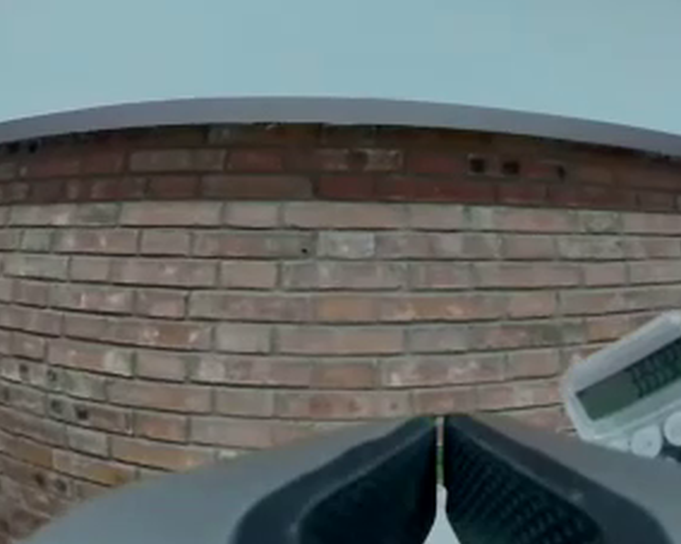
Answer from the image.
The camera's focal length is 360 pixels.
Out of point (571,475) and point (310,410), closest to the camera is point (571,475).
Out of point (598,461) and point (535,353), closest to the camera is point (598,461).
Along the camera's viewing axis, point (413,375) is 632 mm out.
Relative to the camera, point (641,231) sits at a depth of 608 mm.
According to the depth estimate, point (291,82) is 572 mm from the camera.
